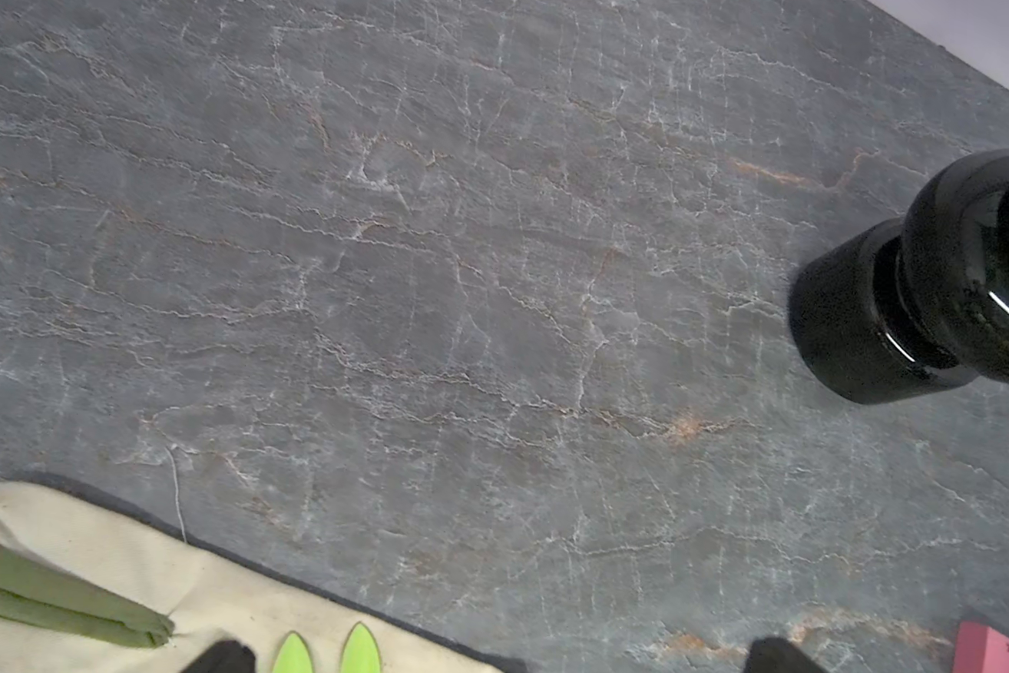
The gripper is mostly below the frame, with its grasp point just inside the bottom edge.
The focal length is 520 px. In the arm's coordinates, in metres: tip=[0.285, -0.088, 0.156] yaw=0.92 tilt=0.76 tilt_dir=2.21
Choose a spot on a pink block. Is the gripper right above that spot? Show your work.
Pink block: pixel (997, 664)
Spot straight below the gripper: (407, 582)
Gap right in the picture ≈ 0.303 m
Gap up in the picture ≈ -0.045 m
Picture right, in the arm's axes = (cos(yaw), sin(yaw)) = (cos(0.92), sin(0.92)) = (0.606, 0.796)
Picture up, in the arm's axes = (-sin(yaw), cos(yaw)) = (-0.796, 0.606)
Move = gap right × picture right + gap up × picture up = 0.303 × (0.606, 0.796) + (-0.045) × (-0.796, 0.606) = (0.219, 0.214) m
Goal = tip + move = (0.285, -0.088) + (0.219, 0.214) = (0.504, 0.126) m
Length of the move = √(0.219² + 0.214²) = 0.306 m
Lined up (within 0.02 m)? 0.306 ≥ 0.02, so no
